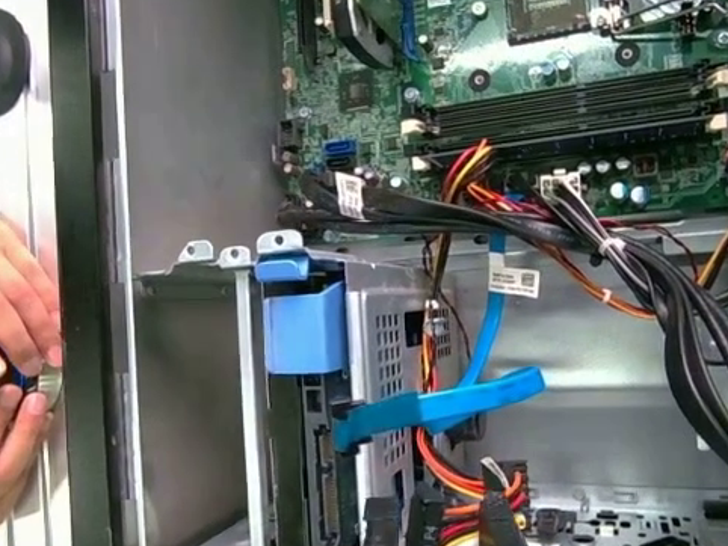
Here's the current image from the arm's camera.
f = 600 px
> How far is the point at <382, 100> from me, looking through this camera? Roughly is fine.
34 cm
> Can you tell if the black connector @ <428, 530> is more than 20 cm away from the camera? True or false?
false
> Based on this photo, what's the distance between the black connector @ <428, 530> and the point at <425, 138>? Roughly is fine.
22 cm
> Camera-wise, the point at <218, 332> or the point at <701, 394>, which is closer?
the point at <701, 394>
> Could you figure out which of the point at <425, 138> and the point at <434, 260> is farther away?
the point at <425, 138>
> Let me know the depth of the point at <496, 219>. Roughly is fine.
25 cm
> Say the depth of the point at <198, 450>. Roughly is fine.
27 cm
